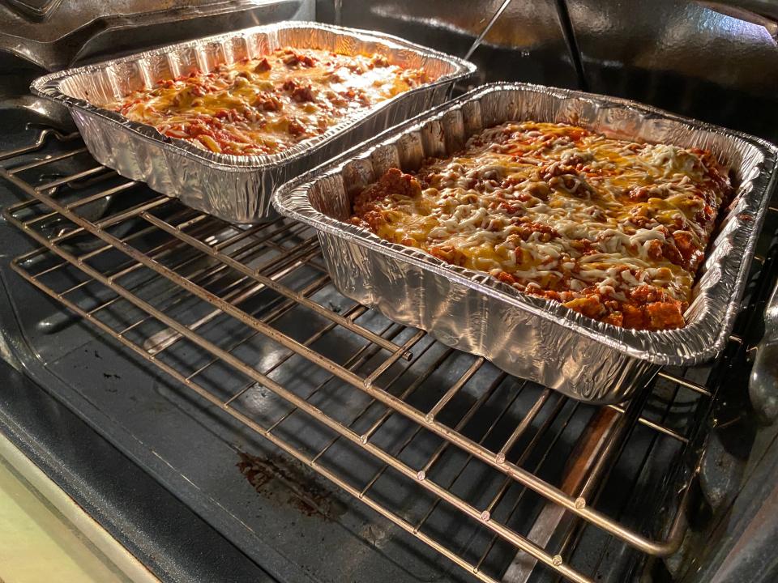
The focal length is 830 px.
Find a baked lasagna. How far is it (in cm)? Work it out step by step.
Location: (562, 219)
Edge pixels: (357, 193), (707, 235)
Span in pixels = √((707 − 357)² + (235 − 193)²) = 353 px
True span ≈ 24.6 cm
Distance = focal length × true span / span in pixels = 830 × 24.6 / 353 = 57.8 cm
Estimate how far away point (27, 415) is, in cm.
62.6
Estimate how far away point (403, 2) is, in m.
0.796
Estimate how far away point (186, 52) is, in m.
0.801
